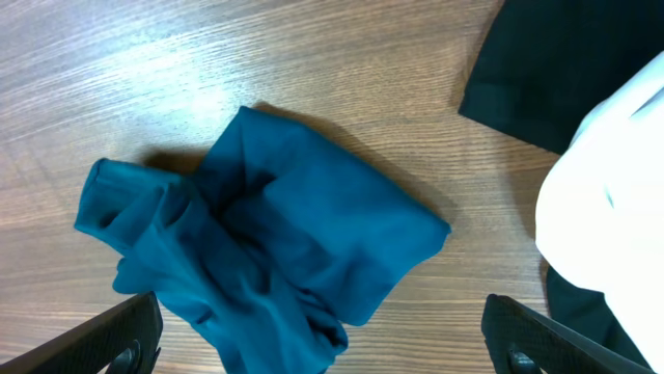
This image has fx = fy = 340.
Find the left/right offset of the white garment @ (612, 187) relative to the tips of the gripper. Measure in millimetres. Right by 172 mm.
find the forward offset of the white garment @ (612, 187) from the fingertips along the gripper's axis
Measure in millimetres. 114 mm.
